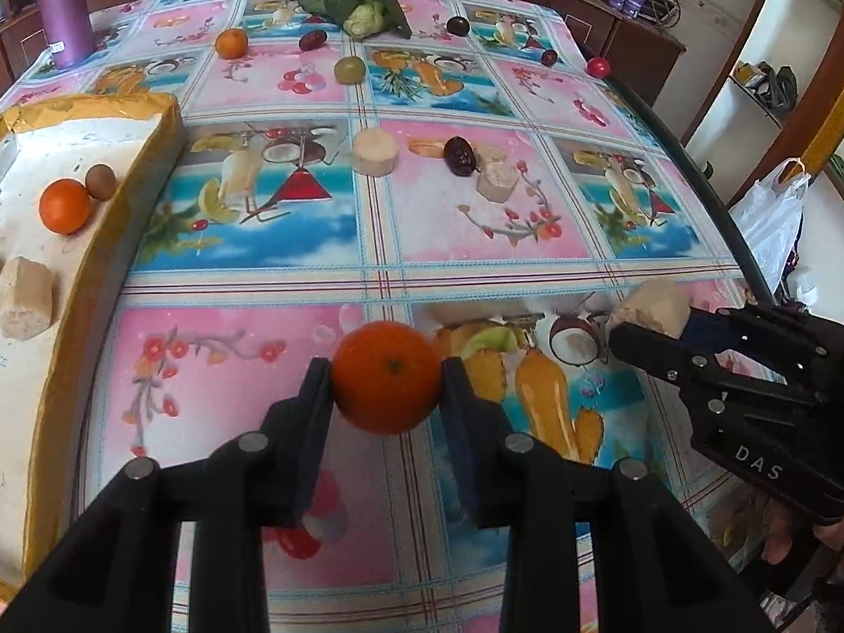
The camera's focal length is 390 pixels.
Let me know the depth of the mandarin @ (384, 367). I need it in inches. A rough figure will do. 4
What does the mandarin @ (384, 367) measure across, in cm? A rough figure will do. 3
